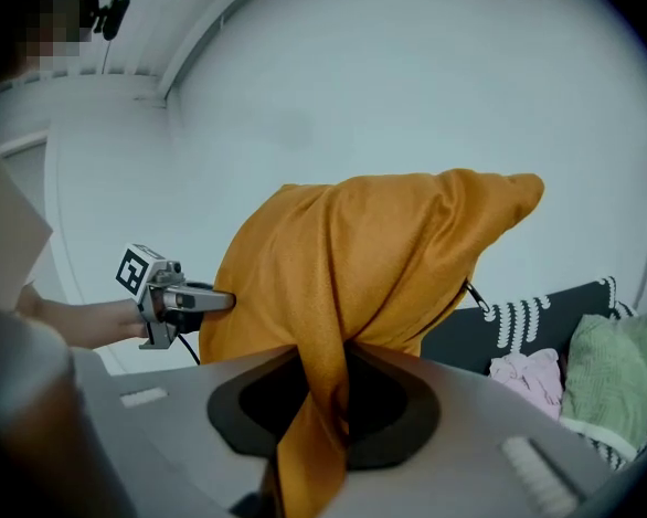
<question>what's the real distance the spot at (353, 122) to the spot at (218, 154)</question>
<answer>About 84.8 cm</answer>
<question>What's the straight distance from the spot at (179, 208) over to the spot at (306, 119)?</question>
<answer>About 114.9 cm</answer>
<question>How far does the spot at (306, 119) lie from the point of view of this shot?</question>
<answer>About 58.5 cm</answer>
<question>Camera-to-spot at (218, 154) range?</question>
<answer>About 84.9 cm</answer>
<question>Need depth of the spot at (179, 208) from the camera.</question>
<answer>About 103.7 cm</answer>
